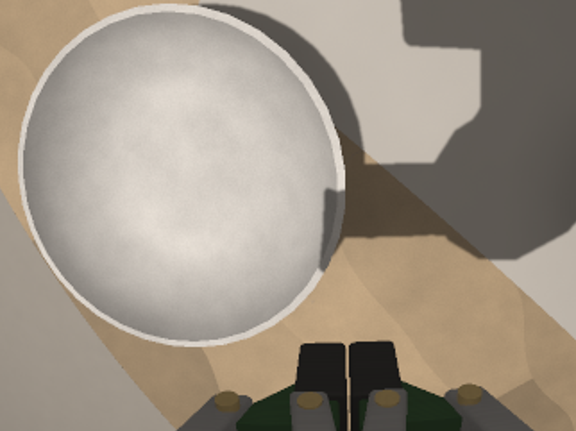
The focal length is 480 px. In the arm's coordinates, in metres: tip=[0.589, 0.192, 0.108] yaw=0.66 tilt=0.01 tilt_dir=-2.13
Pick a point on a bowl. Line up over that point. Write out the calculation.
Bowl: at (181, 176)
Where the gripper would land: (346, 223)
Error right in the image ~ -0.071 m
Error up in the image ~ 0.026 m
Image right, in the arm's axes = (cos(yaw), sin(yaw)) = (cos(0.66), sin(0.66)) = (0.790, 0.613)
Image up, in the arm's axes = (-sin(yaw), cos(yaw)) = (-0.613, 0.790)
Move = error right * image right + error up * image up = -0.071 * (0.790, 0.613) + 0.026 * (-0.613, 0.790) = (-0.072, -0.023) m
New position = tip + move = (0.589, 0.192) + (-0.072, -0.023) = (0.517, 0.169) m
Length of the move = sqrt((-0.072)**2 + (-0.023)**2) = 0.076 m
Lined up before the move (within 0.02 m)? 0.076 >= 0.02, so no
